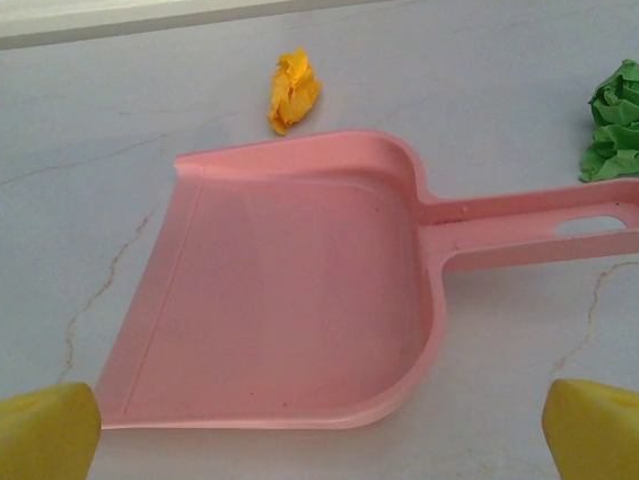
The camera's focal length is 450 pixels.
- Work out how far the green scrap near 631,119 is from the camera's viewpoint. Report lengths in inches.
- Roughly 8.5 inches.
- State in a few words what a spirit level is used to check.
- Whether a surface is level
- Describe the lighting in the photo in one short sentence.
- The lighting is soft and fairly even, with only faint shadows.
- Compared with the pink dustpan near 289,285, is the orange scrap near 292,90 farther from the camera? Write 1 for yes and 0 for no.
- 1
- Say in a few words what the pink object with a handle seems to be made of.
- Molded plastic
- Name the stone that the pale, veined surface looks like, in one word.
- Marble
